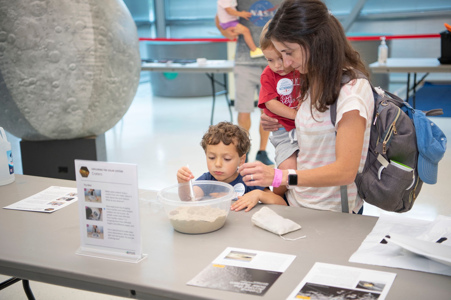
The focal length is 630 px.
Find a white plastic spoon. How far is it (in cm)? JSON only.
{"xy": [191, 189], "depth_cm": 206.9}
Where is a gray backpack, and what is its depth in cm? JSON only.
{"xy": [383, 150], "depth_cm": 208.7}
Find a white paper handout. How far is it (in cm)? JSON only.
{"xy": [243, 271], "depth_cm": 171.1}
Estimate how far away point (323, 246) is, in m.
1.832
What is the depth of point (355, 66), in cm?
210.6
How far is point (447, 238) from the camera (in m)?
1.822
